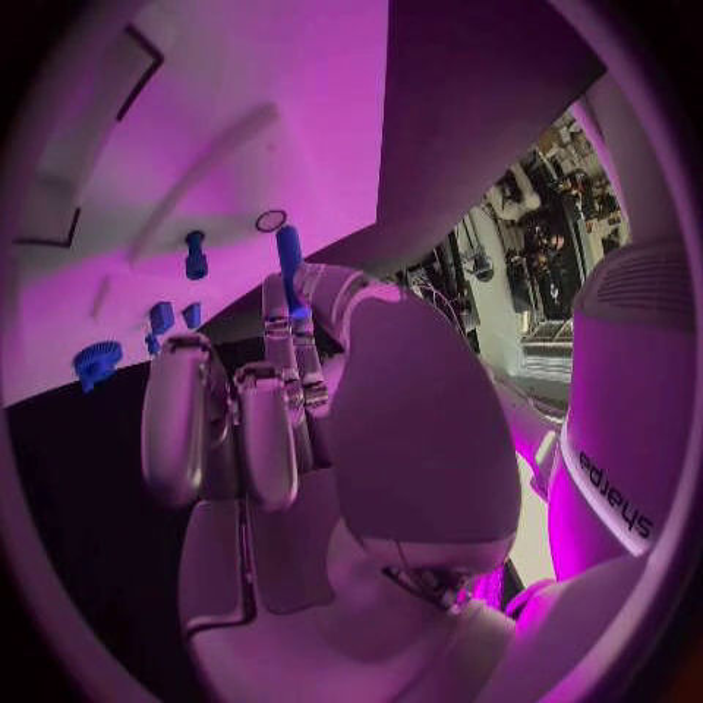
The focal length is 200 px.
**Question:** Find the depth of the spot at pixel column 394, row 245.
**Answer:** That's 33.4cm.

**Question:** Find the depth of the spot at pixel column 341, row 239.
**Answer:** That's 22.0cm.

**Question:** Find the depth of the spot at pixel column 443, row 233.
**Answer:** That's 37.2cm.

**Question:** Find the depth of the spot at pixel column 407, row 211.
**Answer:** That's 22.0cm.

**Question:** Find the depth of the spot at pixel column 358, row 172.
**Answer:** That's 12.0cm.

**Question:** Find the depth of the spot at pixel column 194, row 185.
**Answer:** That's 6.2cm.

